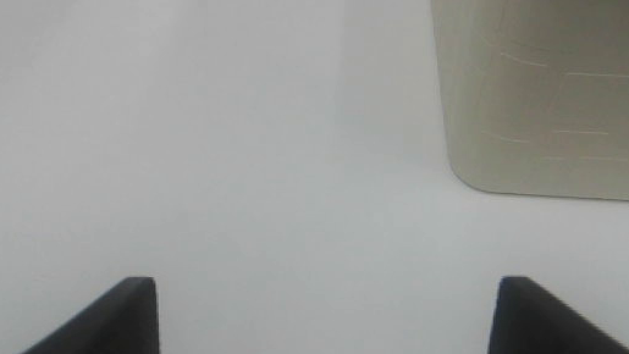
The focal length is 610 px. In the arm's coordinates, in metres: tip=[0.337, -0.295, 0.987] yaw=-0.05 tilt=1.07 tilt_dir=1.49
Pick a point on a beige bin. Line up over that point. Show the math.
Beige bin: at (581, 61)
Spot straight below the gripper: below the picture
Error right in the picture ≈ 0.154 m
Error up in the picture ≈ 0.207 m
Picture right, in the arm's axes = (cos(yaw), sin(yaw)) = (cos(-0.05), sin(-0.05)) = (0.999, -0.050)
Picture up, in the arm's axes = (-sin(yaw), cos(yaw)) = (0.050, 0.999)
Move = error right · picture right + error up · picture up = 0.154 · (0.999, -0.050) + 0.207 · (0.050, 0.999) = (0.164, 0.199) m
New position = tip + move = (0.337, -0.295) + (0.164, 0.199) = (0.501, -0.096) m
Length of the move = √(0.164² + 0.199²) = 0.258 m
Already lined up (within 0.02 m)? 0.258 ≥ 0.02, so no
